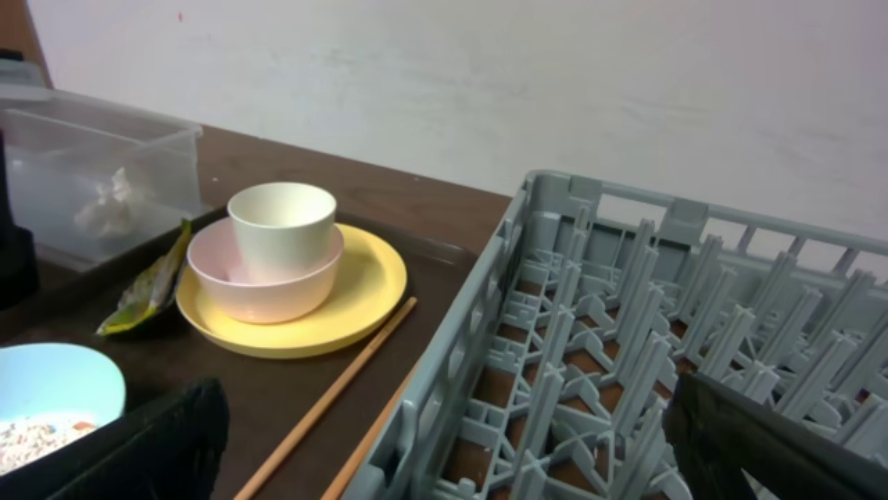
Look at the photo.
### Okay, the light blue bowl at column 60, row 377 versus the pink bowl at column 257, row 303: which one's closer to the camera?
The light blue bowl.

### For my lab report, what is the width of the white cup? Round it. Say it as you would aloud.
Seven centimetres.

